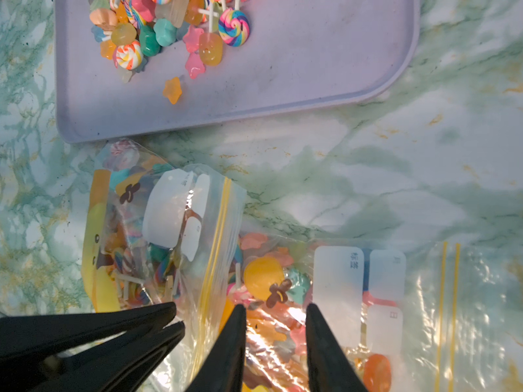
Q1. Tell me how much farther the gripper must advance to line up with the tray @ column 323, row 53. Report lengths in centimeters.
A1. 11.9cm

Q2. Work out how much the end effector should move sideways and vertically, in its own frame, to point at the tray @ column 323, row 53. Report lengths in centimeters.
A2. 3.7cm to the right, then 10.0cm up

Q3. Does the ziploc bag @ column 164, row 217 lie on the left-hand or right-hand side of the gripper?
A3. left

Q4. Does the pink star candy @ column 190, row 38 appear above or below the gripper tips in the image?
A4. above

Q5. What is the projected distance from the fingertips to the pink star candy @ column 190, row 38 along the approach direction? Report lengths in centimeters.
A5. 16.8cm

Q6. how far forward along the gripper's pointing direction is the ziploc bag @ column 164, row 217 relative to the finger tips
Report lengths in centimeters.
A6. 7.9cm

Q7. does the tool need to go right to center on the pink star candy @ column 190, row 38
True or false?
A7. false

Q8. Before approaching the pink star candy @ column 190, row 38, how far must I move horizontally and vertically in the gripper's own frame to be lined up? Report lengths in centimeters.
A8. 7.2cm to the left, then 11.5cm up

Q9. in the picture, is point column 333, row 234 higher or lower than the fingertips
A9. higher

